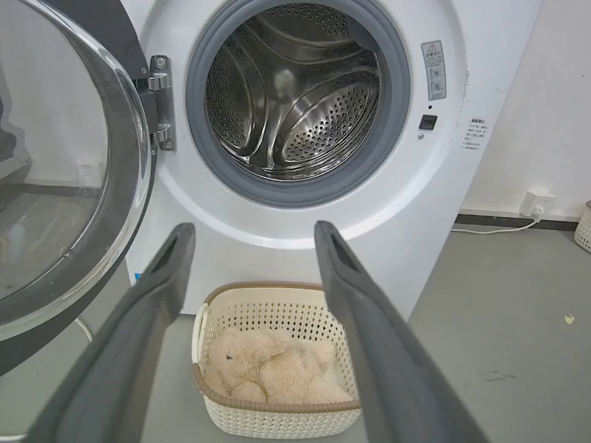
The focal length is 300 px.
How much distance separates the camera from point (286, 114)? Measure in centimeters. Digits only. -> 81.2
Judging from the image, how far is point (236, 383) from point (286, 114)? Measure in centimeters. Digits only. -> 64.6
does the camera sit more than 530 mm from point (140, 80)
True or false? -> False
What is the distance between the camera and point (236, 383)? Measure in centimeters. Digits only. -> 48.4
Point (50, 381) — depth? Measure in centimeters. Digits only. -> 51.2
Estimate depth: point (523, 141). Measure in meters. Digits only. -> 1.088
